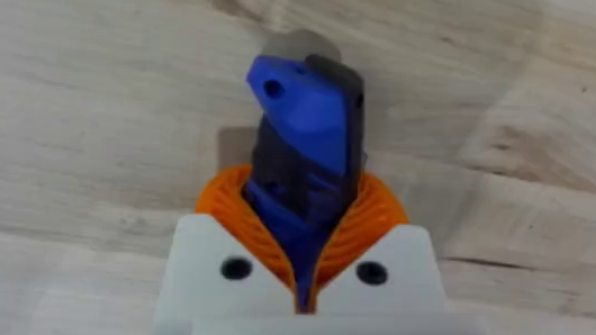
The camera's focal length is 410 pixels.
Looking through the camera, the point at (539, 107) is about 191mm away.
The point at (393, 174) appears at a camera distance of 206mm.
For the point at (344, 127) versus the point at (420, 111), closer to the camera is the point at (344, 127).
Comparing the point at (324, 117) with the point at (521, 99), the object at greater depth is the point at (521, 99).
